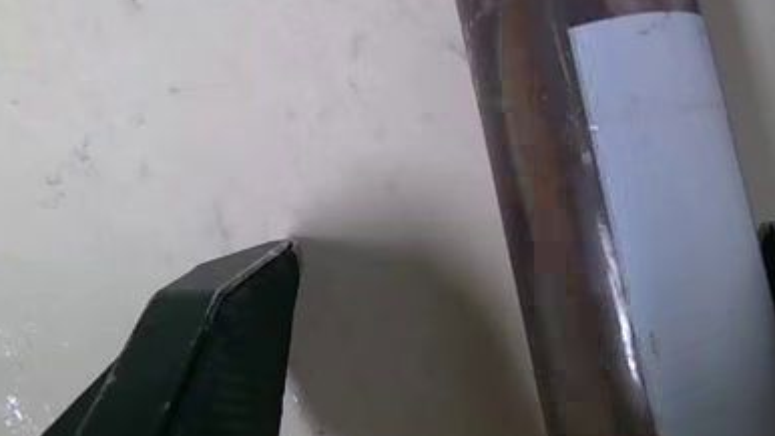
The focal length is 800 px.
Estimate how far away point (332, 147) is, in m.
0.106
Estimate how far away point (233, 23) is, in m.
0.108
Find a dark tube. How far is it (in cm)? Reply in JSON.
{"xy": [623, 250], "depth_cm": 7.9}
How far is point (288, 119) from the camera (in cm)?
10.6
